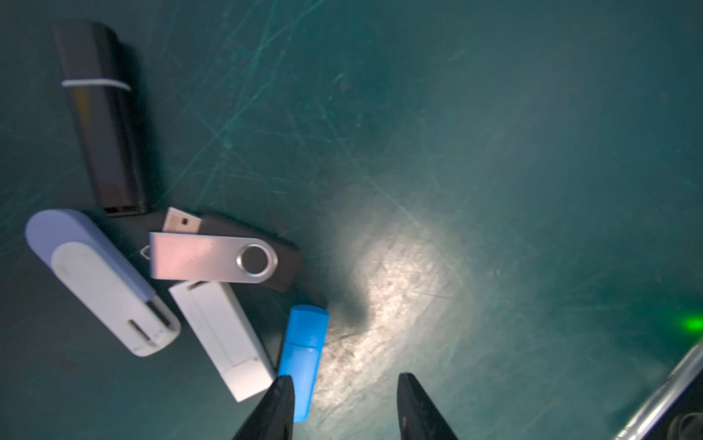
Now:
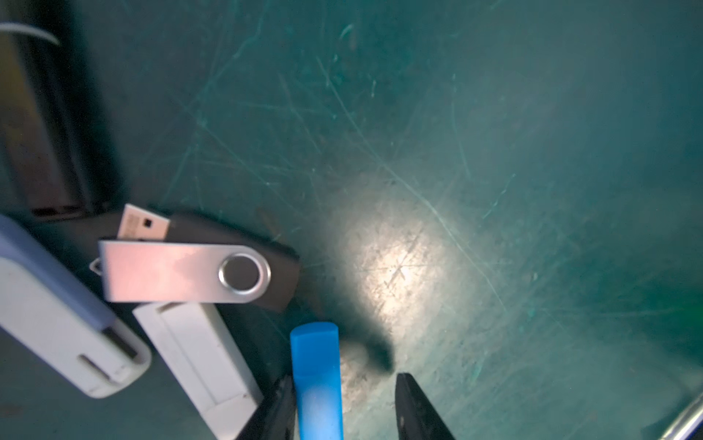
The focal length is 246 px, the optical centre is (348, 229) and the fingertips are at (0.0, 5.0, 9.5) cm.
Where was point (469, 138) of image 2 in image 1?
[437, 158]
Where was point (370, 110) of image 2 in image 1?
[356, 136]
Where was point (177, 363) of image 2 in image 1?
[202, 331]
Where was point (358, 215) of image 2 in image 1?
[347, 218]
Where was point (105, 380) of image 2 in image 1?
[147, 341]
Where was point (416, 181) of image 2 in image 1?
[393, 192]
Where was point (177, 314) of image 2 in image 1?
[203, 291]
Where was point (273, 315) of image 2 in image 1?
[276, 296]
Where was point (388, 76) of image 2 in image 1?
[370, 111]
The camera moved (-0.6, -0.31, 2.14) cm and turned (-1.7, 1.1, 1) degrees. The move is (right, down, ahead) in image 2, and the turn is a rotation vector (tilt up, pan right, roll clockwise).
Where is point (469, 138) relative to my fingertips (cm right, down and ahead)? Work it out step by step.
Same point in image 1: (437, 158)
Lens distortion: small
Corrected for the turn = (437, 158) rotated by (1.7, -1.1, -1) degrees = (431, 149)
Shift in x = 431 − 469 = -38 px
Pixels from centre = 431 − 348 = 83 px
Depth = (focal length × move right − pixels from centre × move ahead) / shift = (246 × (-0.6) − 83 × 2.14) / (-38) = (-147.6 − 177.62) / (-38) = -325.22 / (-38) = 8.6 cm
Right of the camera ≈ 4.3 cm
Down from the camera ≈ -3.0 cm
From the fingertips = (right, down, depth) − fingertips = (4.3, -3.0, 8.6) − (0.0, 5.0, 9.5) = (4.3, -8.0, -0.9) cm
Is that point where the fingertips would close? no
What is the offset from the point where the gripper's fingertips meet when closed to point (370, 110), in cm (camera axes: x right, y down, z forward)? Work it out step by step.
Same point in image 1: (356, 136)
Lens distortion: small
Corrected for the turn = (356, 136) rotated by (1.7, -1.1, -1) degrees = (350, 128)
Shift in x = 350 − 370 = -20 px
Pixels from centre = 350 − 348 = 2 px
Depth = (focal length × move right − pixels from centre × move ahead) / shift = (246 × (-0.6) − 2 × 2.14) / (-20) = (-147.6 − 4.28) / (-20) = -151.88 / (-20) = 7.6 cm
Right of the camera ≈ 0.7 cm
Down from the camera ≈ -3.4 cm
From the fingertips = (right, down, depth) − fingertips = (0.7, -3.4, 7.6) − (0.0, 5.0, 9.5) = (0.7, -8.4, -1.9) cm
Is that point where the fingertips would close? no
